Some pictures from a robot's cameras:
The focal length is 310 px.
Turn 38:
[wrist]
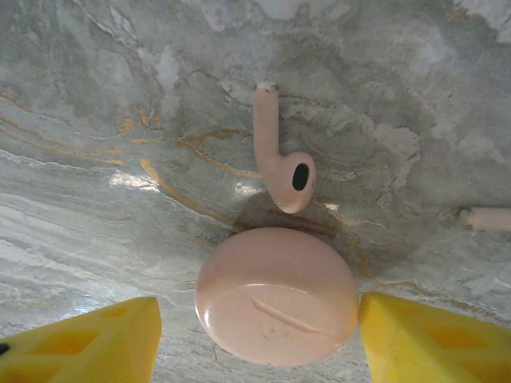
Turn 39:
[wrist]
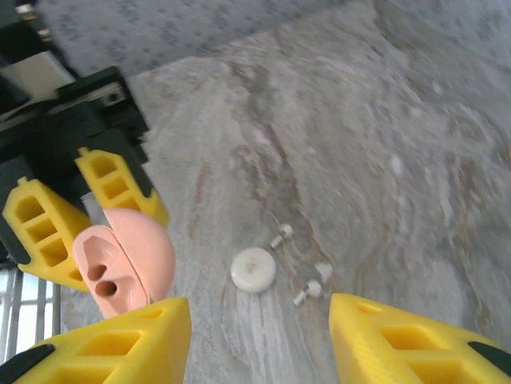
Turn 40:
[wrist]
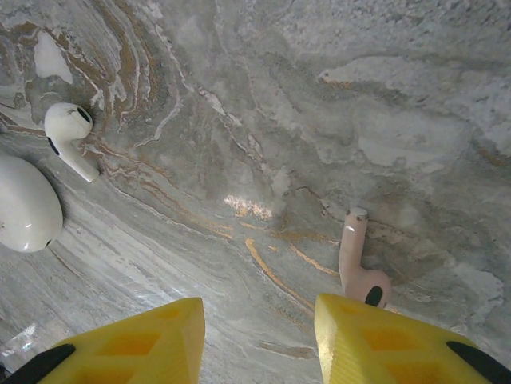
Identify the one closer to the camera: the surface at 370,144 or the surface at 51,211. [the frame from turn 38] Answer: the surface at 370,144
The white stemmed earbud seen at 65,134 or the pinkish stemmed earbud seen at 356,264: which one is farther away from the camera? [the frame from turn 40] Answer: the white stemmed earbud
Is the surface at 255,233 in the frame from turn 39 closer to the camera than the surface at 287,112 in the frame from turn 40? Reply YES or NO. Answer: NO
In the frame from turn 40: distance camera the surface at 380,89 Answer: 7.6 cm
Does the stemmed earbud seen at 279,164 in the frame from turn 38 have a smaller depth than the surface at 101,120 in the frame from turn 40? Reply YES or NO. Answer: YES
